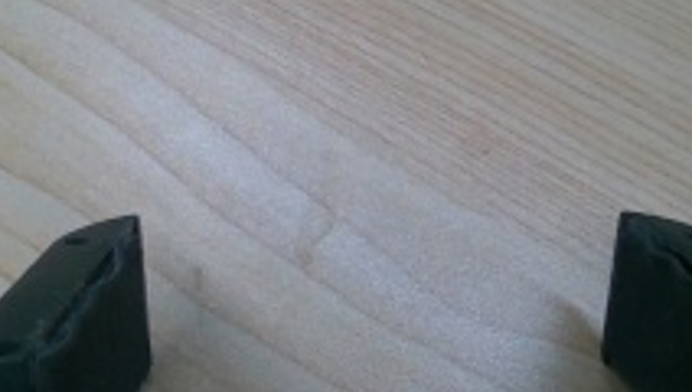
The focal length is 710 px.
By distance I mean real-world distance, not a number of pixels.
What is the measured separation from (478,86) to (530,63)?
12 mm

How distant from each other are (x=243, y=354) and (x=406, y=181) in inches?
1.58

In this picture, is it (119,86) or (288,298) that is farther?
(119,86)

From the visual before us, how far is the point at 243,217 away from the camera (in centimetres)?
11.7

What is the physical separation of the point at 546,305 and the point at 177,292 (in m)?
0.057

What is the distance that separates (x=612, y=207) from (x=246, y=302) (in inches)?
2.47

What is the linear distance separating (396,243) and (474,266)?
0.042 feet

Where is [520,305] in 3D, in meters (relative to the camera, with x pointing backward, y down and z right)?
(-0.110, 0.017, 0.027)

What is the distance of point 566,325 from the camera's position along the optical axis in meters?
0.109

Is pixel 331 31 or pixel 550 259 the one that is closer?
pixel 550 259

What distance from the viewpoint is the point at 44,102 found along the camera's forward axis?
0.418 ft

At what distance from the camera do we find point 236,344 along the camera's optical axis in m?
0.105

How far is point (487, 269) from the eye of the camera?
0.372 ft

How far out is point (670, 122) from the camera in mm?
131

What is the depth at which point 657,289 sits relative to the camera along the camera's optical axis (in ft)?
0.262

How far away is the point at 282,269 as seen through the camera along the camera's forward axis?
11.2cm

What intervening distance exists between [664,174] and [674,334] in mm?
54

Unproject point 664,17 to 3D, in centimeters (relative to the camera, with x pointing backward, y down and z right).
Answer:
(-14.5, -3.5, 6.3)

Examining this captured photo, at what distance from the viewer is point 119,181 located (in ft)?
0.391

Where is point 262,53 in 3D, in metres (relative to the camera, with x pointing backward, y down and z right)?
(-0.136, -0.027, -0.016)
